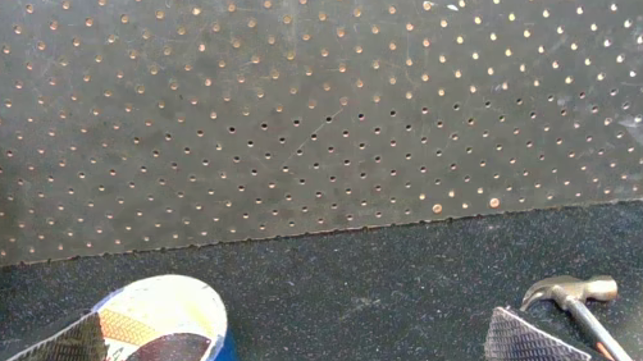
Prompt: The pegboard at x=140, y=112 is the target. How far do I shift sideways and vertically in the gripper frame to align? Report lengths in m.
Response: Left 0.126 m and down 0.029 m

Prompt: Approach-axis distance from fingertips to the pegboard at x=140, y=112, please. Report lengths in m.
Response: 0.238 m

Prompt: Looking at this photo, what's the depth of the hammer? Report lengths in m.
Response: 0.276 m

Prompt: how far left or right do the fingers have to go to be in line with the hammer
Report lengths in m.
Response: Right 0.175 m

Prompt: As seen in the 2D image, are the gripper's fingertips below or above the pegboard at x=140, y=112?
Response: Below

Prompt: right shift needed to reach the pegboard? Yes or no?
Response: No

